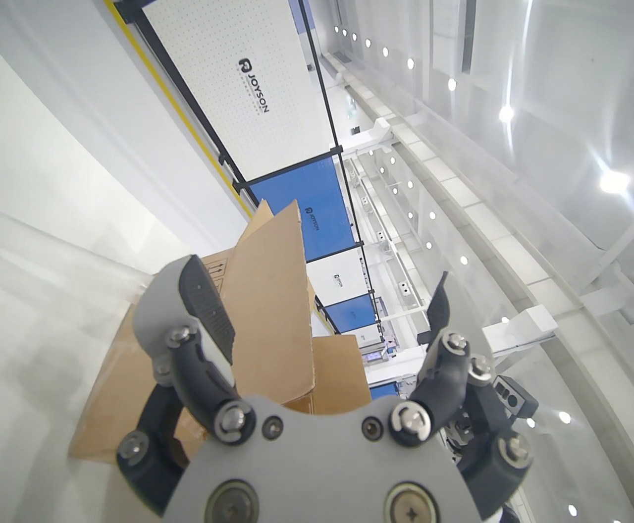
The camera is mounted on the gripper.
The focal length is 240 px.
Q: What's the range from the camera to the spot at (x=332, y=489)?
A: ~5 centimetres
Q: Could you check if the spot at (x=269, y=8) is closer to the camera than 300 centimetres? True or false?
A: True
Q: Report the depth value at the spot at (x=144, y=138).
A: ~131 centimetres
